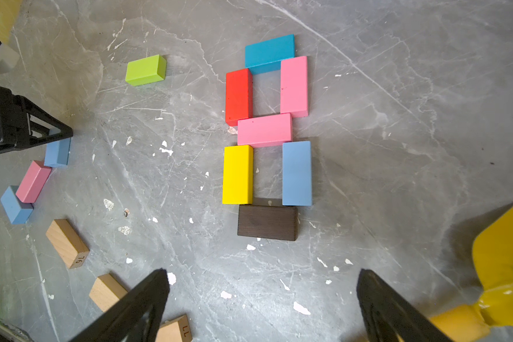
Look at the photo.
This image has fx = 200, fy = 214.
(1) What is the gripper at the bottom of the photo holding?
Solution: Nothing; it's open and empty.
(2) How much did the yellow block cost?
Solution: The photo doesn't show what the yellow block cost, so I can't tell.
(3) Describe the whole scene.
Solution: Colored rectangular blocks are arranged in a figure-eight shape on a gray, marble-like surface. More blocks, including a green one and some plain wooden ones, lie off to the left. Dark gripper fingers show at the bottom, another black device is at the left edge, and part of a yellow object is at the right.
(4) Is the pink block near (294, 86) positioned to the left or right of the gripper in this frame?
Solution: Should be right.
